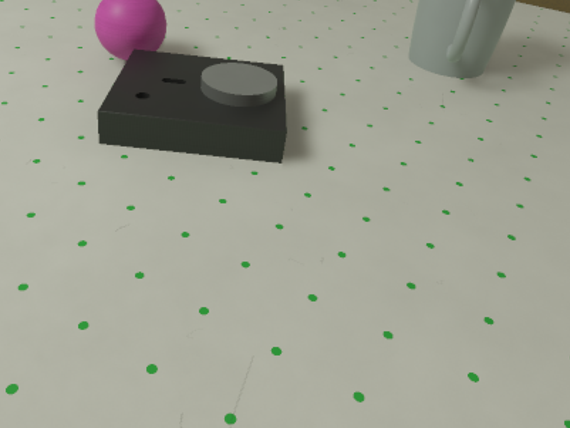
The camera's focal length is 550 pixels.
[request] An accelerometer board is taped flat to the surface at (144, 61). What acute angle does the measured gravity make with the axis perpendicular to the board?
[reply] approximately 0 degrees
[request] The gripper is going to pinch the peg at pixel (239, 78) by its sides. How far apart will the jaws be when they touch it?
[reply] approximately 49mm
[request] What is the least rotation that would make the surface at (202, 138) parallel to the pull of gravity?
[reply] approximately 0 degrees
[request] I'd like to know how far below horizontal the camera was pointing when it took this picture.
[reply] approximately 37 degrees
